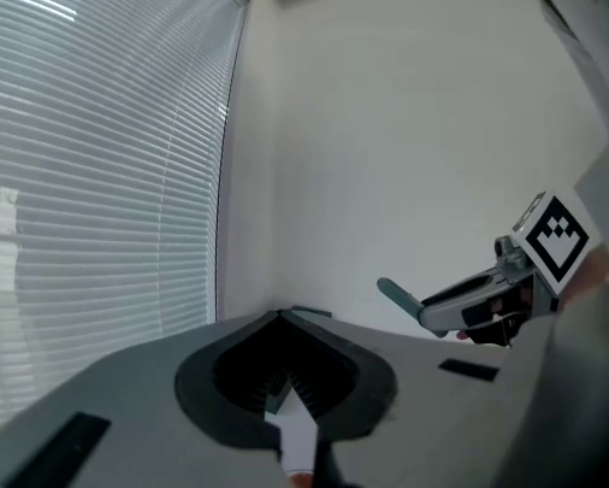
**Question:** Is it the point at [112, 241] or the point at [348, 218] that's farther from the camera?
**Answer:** The point at [348, 218].

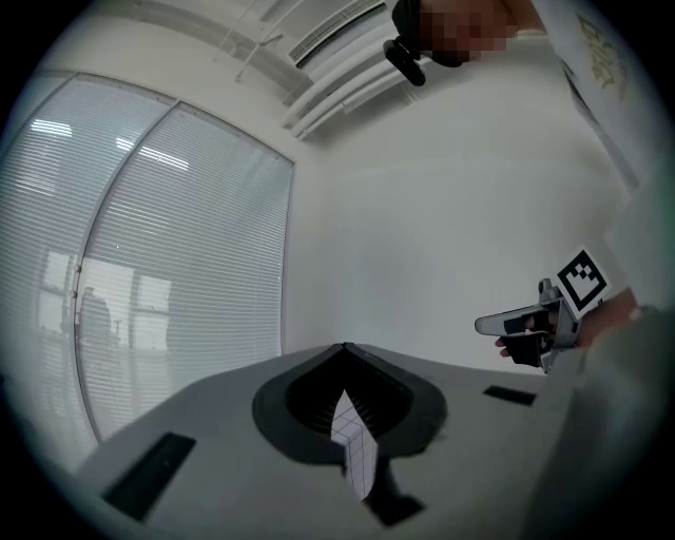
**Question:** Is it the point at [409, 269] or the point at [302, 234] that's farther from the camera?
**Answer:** The point at [302, 234].

